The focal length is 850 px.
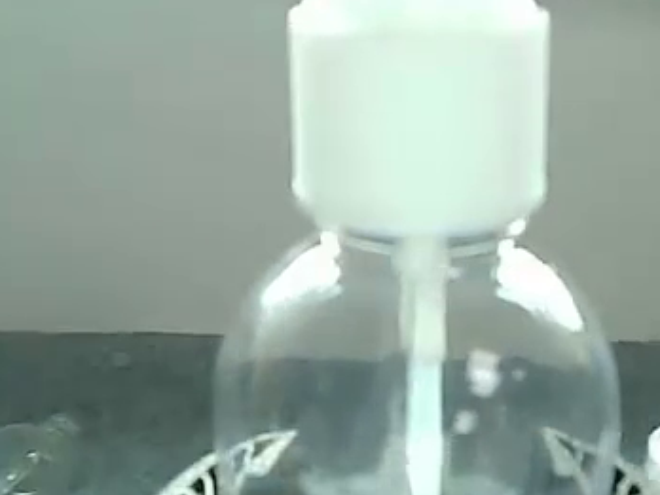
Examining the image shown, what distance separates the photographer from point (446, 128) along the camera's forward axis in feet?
0.343

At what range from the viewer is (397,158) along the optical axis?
4.18 inches

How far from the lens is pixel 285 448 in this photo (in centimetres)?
12.4

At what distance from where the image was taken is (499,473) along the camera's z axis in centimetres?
12.0

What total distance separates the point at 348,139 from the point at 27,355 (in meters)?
0.449

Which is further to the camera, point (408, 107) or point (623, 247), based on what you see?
point (623, 247)

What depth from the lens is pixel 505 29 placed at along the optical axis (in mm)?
102

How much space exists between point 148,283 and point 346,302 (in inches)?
16.43

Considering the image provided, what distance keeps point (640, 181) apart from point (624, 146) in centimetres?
2.4

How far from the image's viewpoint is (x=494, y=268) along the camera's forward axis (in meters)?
0.117

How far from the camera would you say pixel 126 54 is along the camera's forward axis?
458 millimetres

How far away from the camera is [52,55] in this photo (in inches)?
18.12

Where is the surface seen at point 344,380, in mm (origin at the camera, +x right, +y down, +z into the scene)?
(2, 18, 118)

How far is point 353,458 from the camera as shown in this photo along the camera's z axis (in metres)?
0.119

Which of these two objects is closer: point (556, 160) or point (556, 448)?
point (556, 448)

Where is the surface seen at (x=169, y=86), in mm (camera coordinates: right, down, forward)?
(-83, -84, 465)

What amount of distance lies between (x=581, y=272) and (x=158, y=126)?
0.257 m

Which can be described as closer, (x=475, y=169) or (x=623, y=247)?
(x=475, y=169)

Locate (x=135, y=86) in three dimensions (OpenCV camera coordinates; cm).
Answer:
(-10.0, -8.4, 46.6)

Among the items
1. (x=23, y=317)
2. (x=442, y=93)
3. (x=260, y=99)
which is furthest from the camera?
(x=23, y=317)

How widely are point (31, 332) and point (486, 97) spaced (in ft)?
1.571

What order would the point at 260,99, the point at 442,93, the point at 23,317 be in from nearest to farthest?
the point at 442,93 < the point at 260,99 < the point at 23,317

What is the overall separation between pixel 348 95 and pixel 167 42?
0.368m
